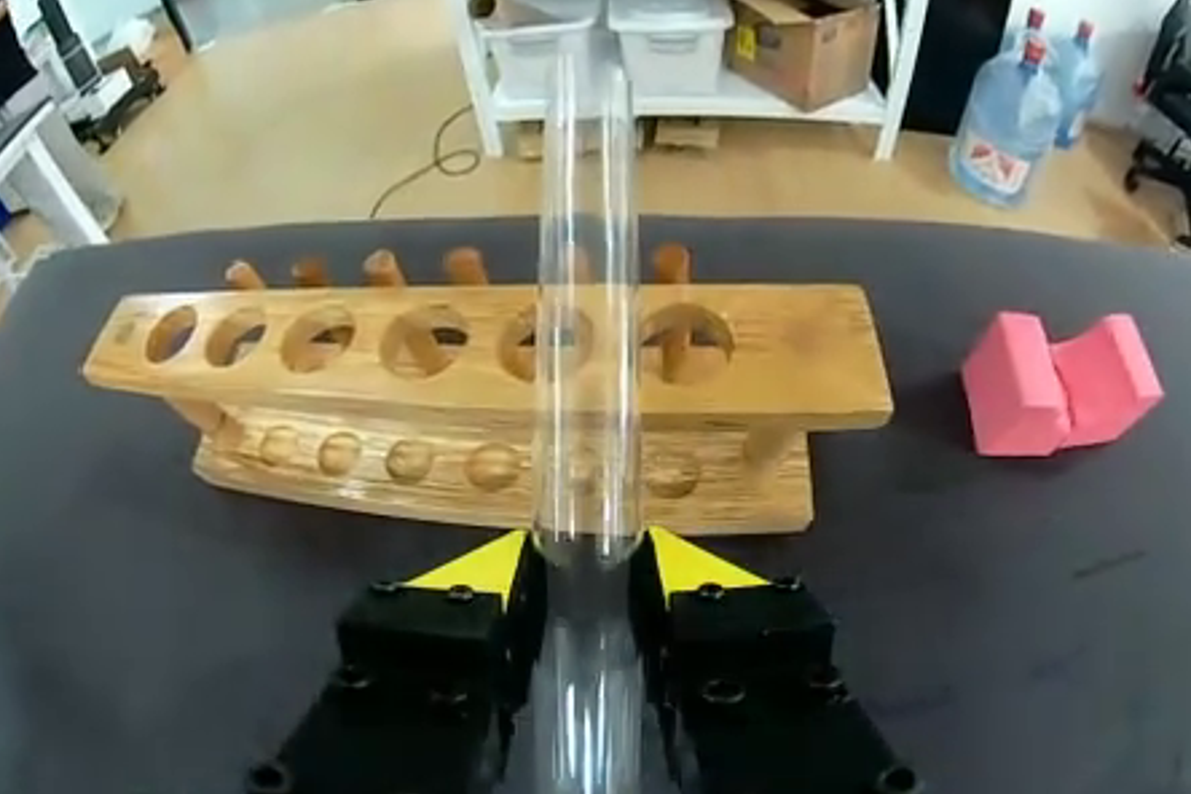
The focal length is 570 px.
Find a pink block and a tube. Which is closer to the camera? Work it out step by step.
Pink block: pixel (1017, 401), depth ≈ 16.0 cm
Tube: pixel (588, 511), depth ≈ 10.0 cm
Compare the depths: 10.0 < 16.0
Closer: tube
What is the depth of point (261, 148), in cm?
187.7
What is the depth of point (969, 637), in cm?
14.3
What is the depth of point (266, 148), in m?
1.873
